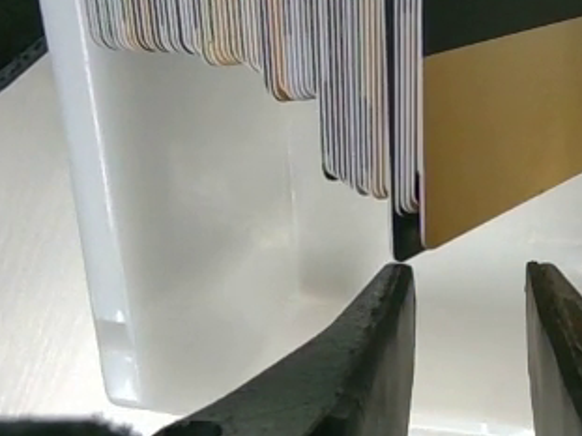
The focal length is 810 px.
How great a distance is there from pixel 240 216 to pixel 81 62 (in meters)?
0.072

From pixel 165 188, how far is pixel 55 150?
95mm

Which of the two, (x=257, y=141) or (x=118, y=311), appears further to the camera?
(x=257, y=141)

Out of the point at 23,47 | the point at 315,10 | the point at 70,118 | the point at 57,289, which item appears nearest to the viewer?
the point at 315,10

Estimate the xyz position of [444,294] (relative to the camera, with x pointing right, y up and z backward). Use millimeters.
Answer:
(44, -22, -229)

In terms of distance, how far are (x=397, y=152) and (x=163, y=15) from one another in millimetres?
46

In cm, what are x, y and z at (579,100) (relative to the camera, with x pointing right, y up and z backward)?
(5.8, 2.4, -15.5)

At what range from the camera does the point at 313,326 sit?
0.800 feet

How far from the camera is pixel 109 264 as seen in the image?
0.174 metres

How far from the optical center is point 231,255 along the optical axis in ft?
0.703

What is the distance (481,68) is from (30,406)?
0.231 metres

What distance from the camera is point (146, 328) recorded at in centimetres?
18.6

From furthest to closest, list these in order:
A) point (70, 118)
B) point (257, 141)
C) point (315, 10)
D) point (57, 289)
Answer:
point (57, 289) → point (257, 141) → point (70, 118) → point (315, 10)

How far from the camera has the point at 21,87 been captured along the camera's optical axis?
0.258 m

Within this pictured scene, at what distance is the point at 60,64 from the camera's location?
15.7cm

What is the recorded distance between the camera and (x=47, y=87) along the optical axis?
0.255 metres

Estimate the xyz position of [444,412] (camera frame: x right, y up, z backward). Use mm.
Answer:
(43, -54, -223)

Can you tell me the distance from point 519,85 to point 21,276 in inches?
7.75

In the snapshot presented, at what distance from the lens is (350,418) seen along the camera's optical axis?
8.0cm

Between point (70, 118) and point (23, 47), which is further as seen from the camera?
point (23, 47)

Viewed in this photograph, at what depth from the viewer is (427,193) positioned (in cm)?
13.4

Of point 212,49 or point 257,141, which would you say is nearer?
point 212,49

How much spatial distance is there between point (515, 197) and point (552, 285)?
3.0 centimetres
